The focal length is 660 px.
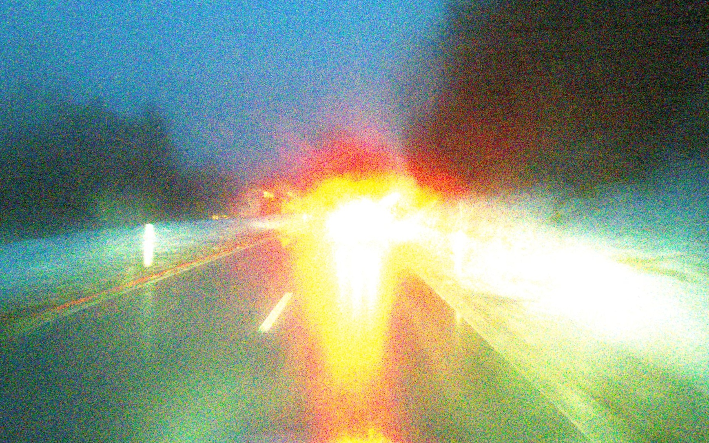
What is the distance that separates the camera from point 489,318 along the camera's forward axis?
9.22 metres

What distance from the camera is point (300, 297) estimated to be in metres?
11.5

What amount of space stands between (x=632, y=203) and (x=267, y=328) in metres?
8.07

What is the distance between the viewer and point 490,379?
615 centimetres

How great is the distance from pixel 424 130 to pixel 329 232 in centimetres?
2231

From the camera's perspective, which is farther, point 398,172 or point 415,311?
point 398,172

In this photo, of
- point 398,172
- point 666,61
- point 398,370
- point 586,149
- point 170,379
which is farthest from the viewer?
point 398,172

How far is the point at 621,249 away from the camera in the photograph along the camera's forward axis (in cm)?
1052

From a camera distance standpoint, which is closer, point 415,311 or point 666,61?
point 415,311

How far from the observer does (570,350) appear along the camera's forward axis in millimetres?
6687

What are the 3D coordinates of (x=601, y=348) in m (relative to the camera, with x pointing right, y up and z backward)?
(2.71, -1.32, -7.19)

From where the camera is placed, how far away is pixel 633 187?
1400 centimetres

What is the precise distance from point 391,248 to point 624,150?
1980 inches

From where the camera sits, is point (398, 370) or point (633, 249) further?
point (633, 249)

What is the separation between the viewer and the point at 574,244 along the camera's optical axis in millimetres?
12698

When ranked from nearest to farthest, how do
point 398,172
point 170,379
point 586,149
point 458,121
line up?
point 170,379 < point 586,149 < point 458,121 < point 398,172

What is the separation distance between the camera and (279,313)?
9.64 meters

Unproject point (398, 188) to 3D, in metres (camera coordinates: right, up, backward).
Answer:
(4.34, 3.14, -64.88)

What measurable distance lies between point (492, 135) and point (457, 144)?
374 inches

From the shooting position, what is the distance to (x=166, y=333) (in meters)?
8.13

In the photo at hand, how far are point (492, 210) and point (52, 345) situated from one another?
17173 mm

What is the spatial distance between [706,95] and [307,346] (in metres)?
12.1

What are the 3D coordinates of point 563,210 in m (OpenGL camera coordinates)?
(5.05, 0.26, -15.80)
